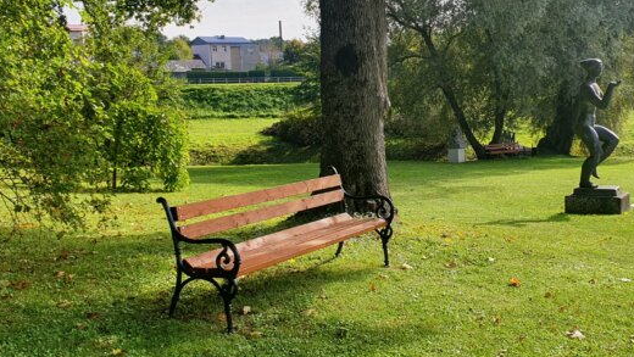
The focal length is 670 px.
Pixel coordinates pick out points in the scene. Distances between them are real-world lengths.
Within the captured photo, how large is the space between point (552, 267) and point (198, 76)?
63.9m

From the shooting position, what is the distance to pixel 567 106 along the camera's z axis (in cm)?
2786

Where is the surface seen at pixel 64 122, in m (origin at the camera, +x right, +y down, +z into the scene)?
(-2.09, -0.46, 5.57)

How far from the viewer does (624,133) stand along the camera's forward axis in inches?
1292

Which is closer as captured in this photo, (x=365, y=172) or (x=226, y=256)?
(x=226, y=256)

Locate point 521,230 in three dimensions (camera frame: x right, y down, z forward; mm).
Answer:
(3066, 787, 10055)

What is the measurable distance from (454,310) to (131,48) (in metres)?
13.4

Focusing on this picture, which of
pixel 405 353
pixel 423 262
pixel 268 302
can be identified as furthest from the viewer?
pixel 423 262

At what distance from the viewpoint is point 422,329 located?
17.8ft

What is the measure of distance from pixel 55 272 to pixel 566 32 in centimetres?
2242

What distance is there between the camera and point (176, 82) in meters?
23.3

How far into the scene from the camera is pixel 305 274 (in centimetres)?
687

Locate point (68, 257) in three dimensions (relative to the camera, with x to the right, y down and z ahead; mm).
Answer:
(-2743, 877, 7430)

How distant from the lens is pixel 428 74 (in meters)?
26.5

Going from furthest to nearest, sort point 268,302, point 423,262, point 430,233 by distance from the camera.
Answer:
1. point 430,233
2. point 423,262
3. point 268,302

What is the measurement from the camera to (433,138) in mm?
29831

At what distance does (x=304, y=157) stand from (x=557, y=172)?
14.7 meters

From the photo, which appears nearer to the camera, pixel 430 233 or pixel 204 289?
pixel 204 289

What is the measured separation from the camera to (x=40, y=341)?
15.9 feet

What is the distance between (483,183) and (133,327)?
1445 cm

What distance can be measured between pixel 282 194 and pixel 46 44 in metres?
2.59

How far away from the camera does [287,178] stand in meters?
20.3

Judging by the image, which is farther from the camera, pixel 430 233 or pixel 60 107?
pixel 430 233
